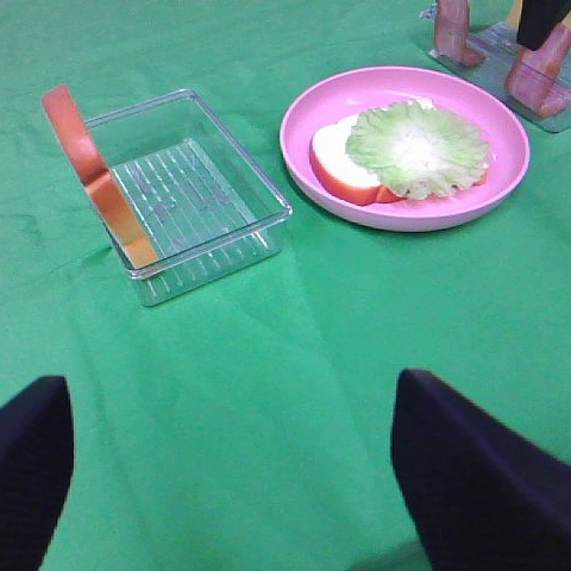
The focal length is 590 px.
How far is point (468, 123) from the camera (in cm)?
52.4
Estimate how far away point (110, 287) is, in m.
0.460
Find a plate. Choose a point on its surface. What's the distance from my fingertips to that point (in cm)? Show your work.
Where the fingertips would meet: pixel (229, 414), depth: about 12.1 cm
Plate: pixel (352, 92), depth: about 58.2 cm
Forward = object depth - fingertip depth = 58.2 - 12.1 = 46.1 cm
Right of the fingertips: about 12.2 cm
Down from the fingertips: about -19.7 cm
Straight-line distance = sqrt(forward^2 + right^2 + down^2) = sqrt(46.1^2 + 12.2^2 + (-19.7)^2) = 51.6 cm
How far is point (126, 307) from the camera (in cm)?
44.6
